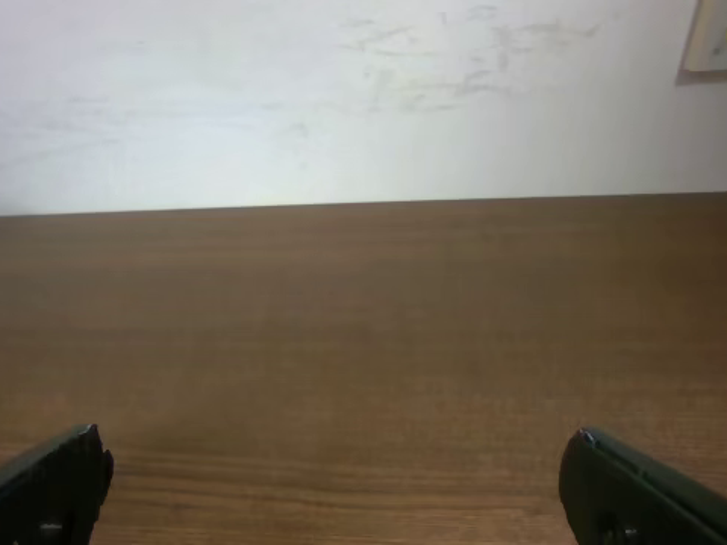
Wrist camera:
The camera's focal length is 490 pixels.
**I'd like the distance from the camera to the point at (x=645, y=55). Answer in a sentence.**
In camera coordinates, the point at (x=645, y=55) has a depth of 54.0 cm.

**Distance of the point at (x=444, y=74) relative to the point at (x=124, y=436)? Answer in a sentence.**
Measured point to point, the point at (x=124, y=436) and the point at (x=444, y=74) are 47.4 cm apart.

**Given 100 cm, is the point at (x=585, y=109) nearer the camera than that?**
Yes

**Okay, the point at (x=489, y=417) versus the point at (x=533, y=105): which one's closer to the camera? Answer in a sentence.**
Of the two, the point at (x=489, y=417) and the point at (x=533, y=105), the one nearest the camera is the point at (x=489, y=417).

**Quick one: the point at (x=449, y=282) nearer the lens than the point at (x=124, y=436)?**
No

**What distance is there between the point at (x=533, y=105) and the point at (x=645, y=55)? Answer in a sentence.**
Measured in 3D, the distance from the point at (x=533, y=105) to the point at (x=645, y=55) is 12.1 cm.

